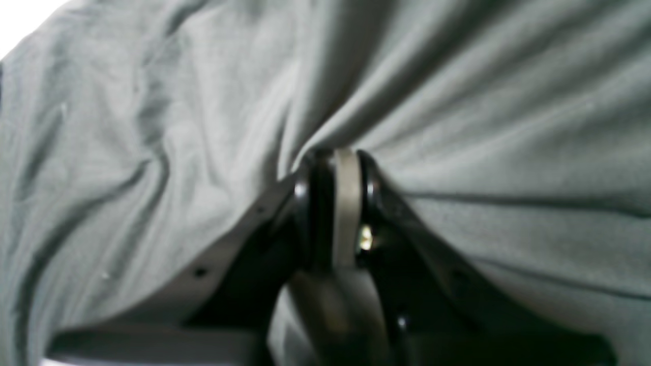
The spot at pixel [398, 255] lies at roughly 0.076 m from the camera.
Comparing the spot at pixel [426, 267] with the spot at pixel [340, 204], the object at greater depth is the spot at pixel [340, 204].
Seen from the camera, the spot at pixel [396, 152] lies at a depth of 0.112 m.
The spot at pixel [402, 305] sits 0.074 m from the camera.
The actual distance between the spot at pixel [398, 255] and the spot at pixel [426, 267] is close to 0.012 m.
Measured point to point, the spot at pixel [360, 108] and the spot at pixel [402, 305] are 0.073 m apart.
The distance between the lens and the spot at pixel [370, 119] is 0.112 m.
